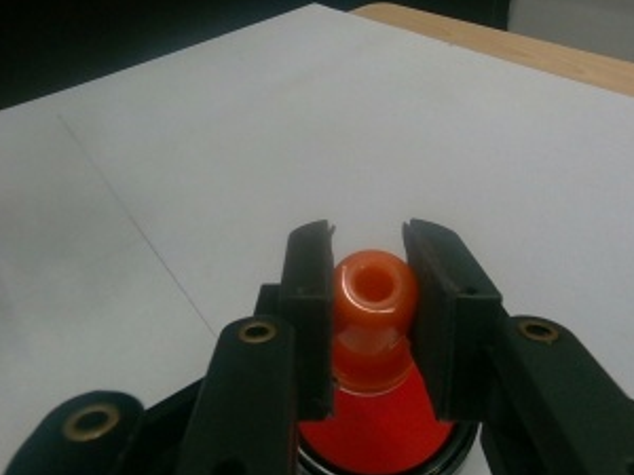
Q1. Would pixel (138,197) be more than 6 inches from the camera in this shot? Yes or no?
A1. yes

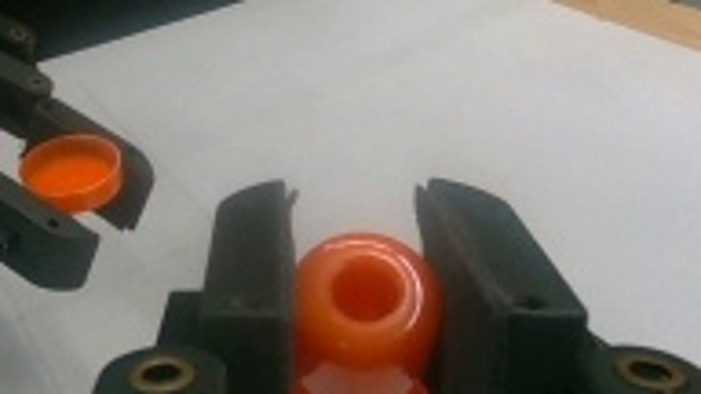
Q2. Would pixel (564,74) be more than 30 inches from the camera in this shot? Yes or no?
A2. no

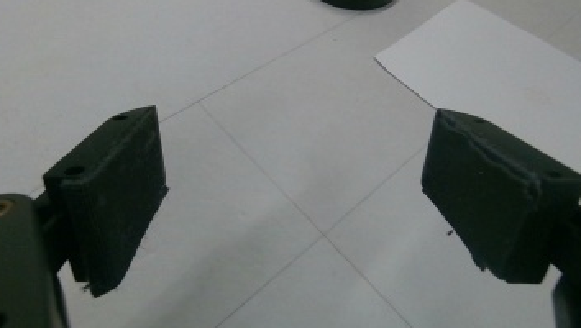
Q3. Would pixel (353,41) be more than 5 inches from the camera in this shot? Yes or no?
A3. yes

